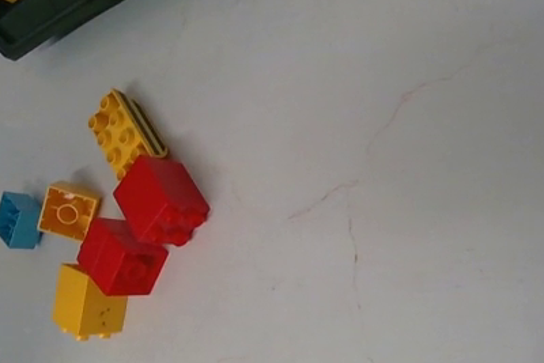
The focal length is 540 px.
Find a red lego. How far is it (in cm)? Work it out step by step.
Location: (163, 205)
Edge pixels: (134, 161), (185, 243)
Apparent size = √((185 - 134)² + (243 - 161)²) = 97 px
Real size ≈ 5.3 cm
Depth = focal length · real size / apparent size = 540 · 5.3 / 97 = 29.5 cm
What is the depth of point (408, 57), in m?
0.239
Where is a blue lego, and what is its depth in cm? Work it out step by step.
Location: (15, 222)
Edge pixels: (16, 248), (18, 194)
Apparent size = √((18 - 16)² + (248 - 194)²) = 54 px
Real size ≈ 4.1 cm
Depth = focal length · real size / apparent size = 540 · 4.1 / 54 = 41.0 cm
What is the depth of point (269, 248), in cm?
28.0
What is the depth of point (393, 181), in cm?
24.1
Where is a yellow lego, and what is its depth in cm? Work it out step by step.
Location: (124, 133)
Edge pixels: (101, 146), (146, 118)
Apparent size = √((146 - 101)² + (146 - 118)²) = 53 px
Real size ≈ 3.3 cm
Depth = focal length · real size / apparent size = 540 · 3.3 / 53 = 33.6 cm
